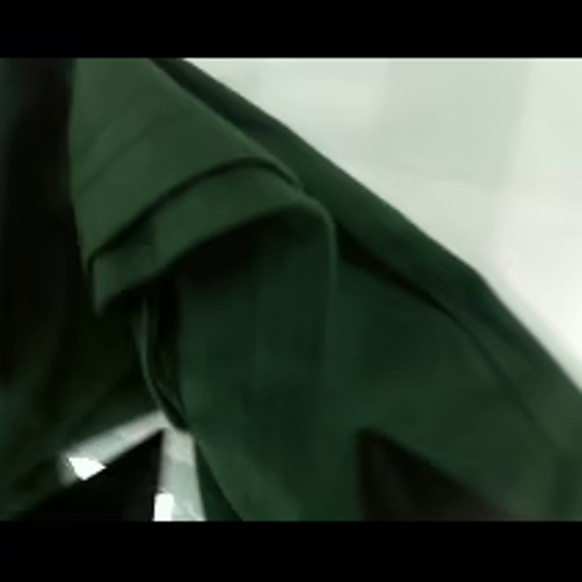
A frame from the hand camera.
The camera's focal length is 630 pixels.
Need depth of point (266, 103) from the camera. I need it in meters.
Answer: Somewhere near 0.202 m.
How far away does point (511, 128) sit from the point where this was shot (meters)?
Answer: It's roughly 0.175 m from the lens.
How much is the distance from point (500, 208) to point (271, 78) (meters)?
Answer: Estimated: 0.080 m.
